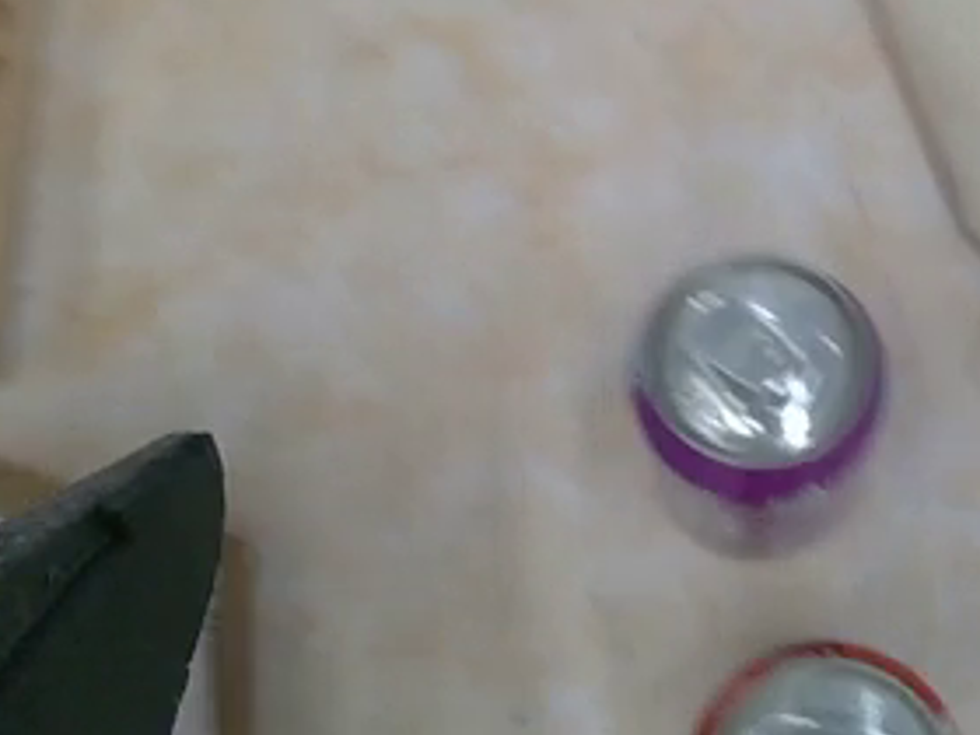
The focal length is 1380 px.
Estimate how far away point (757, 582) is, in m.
0.43
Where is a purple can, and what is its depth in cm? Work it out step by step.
Location: (757, 404)
Edges: (637, 344), (862, 456)
Size in pixels = sqrt((862 - 637)^2 + (456 - 344)^2) = 251 px
Actual size ≈ 6.2 cm
Distance from the camera = focal length * actual size / size in pixels = 1380 * 6.2 / 251 = 34.1 cm
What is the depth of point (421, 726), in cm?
41.8
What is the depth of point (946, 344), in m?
0.45
